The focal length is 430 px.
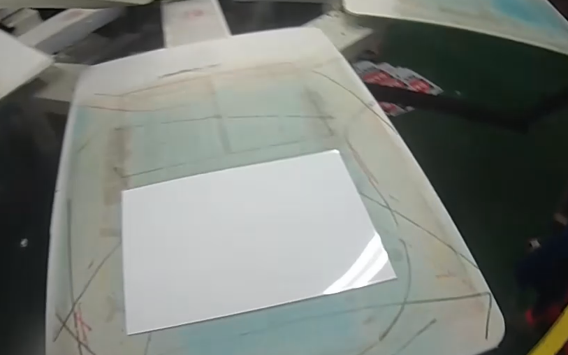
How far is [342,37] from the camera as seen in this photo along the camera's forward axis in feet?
3.700

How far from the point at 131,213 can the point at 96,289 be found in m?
0.128

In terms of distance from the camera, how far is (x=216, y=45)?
0.990m

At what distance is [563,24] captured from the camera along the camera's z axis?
4.009ft

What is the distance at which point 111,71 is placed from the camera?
3.055ft

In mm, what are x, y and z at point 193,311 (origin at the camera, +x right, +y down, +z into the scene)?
(-110, 161, 495)

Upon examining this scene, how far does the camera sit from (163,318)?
0.488 m

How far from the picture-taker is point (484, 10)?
1215 mm

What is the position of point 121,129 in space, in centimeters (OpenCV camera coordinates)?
(-30.2, -9.8, 76.7)

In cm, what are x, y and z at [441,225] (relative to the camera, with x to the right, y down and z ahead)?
(23.0, 6.4, 59.6)

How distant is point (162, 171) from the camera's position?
0.674 metres

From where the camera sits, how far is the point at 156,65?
0.942 m

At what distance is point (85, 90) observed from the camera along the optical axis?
0.888 metres
